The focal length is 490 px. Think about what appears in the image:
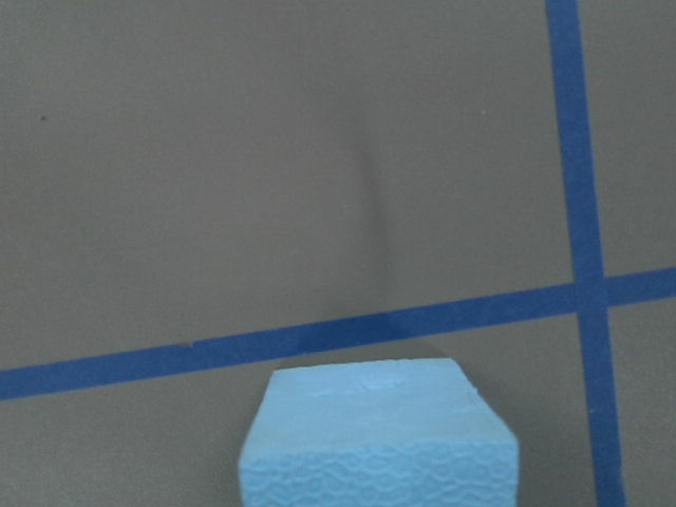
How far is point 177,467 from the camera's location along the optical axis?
0.165m

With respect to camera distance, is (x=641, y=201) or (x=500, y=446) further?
(x=641, y=201)

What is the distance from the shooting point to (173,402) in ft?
0.533

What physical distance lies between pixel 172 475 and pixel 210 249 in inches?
3.06

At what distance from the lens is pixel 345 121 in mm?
155

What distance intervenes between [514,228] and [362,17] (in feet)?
0.270

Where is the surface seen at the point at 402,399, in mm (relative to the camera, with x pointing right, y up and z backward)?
(17, -37, -126)

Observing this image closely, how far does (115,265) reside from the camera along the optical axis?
0.519 feet

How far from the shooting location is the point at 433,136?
0.156 meters

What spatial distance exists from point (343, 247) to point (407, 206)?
0.080 feet

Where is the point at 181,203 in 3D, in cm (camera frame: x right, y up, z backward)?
(-5.0, 1.7, -15.7)

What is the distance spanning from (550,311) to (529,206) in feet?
0.116

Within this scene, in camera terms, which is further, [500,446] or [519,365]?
[519,365]

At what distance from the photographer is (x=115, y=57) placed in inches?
5.99

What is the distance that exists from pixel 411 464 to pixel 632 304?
105mm

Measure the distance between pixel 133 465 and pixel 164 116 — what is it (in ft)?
0.378

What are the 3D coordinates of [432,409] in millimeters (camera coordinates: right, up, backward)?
(23, -37, -119)

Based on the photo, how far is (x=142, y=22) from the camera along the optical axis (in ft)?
0.496

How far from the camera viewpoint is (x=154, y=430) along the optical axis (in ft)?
0.536

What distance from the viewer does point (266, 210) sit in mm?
157
